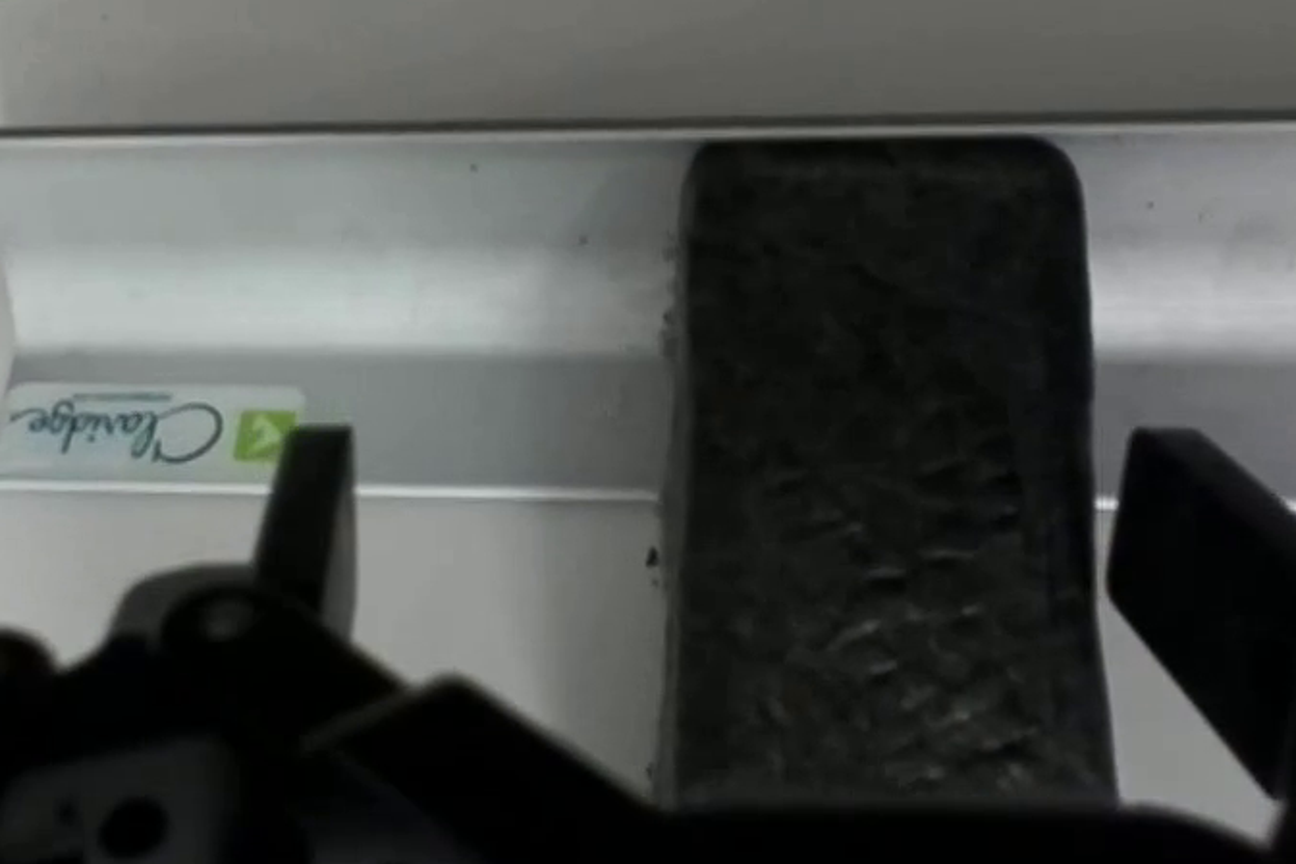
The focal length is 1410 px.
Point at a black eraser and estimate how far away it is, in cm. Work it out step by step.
Location: (890, 471)
Opposite edges: (670, 469), (1090, 469)
Span in pixels = 1090 - 670 = 420 px
Actual span ~ 4.9 cm
Distance = focal length * actual span / span in pixels = 1410 * 4.9 / 420 = 16.5 cm
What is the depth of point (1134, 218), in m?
0.202
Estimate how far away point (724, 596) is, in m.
0.165
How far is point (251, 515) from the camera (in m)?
0.223
